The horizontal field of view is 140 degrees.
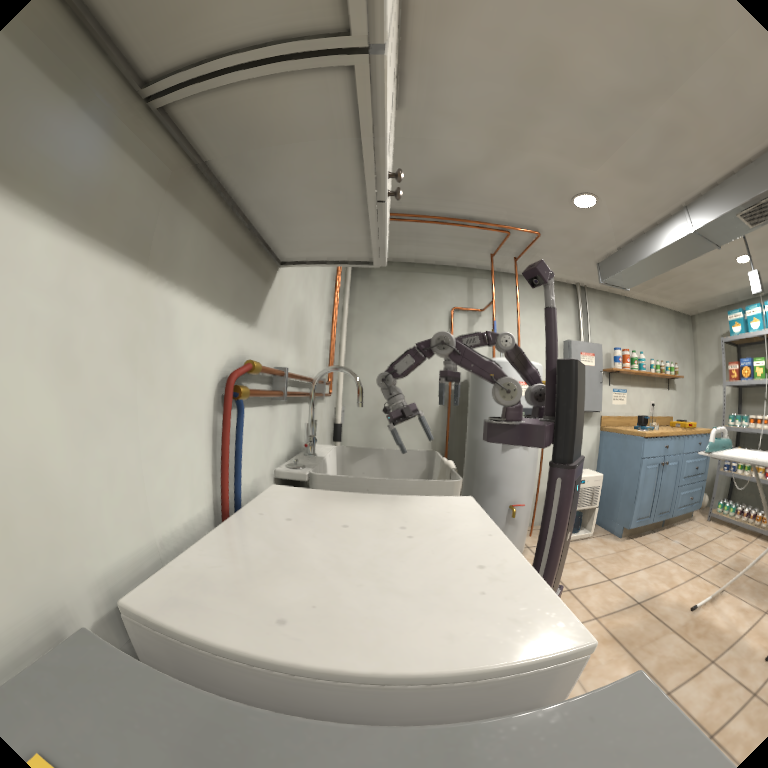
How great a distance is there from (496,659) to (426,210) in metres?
2.00

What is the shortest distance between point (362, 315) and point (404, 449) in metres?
1.62

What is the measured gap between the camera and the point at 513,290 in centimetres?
248.8

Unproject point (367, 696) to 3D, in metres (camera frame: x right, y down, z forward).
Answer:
(-0.016, 0.309, 0.200)

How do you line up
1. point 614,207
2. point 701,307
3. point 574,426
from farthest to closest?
point 701,307 → point 614,207 → point 574,426

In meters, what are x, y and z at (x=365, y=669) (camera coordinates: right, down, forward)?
(-0.017, 0.268, 0.209)

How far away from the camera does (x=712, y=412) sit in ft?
6.99

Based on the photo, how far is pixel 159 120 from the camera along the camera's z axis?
251 millimetres

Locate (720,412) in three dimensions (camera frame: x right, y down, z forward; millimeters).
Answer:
(3694, 313, 2007)

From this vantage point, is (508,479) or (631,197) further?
(508,479)

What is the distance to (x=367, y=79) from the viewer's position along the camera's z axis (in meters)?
0.25

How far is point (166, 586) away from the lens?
0.27m

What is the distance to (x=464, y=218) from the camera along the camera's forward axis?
1.74m

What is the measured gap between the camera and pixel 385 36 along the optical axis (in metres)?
0.18

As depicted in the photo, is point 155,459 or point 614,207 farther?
point 614,207

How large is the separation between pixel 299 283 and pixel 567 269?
225.0 cm

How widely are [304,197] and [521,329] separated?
7.725 feet

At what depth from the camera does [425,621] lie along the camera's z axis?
11.39 inches

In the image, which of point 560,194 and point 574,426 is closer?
point 574,426

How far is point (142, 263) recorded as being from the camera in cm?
32.0

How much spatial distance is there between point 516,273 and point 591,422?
1.52 metres

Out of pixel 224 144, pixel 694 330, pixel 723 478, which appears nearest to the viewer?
pixel 224 144

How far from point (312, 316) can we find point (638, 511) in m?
2.75
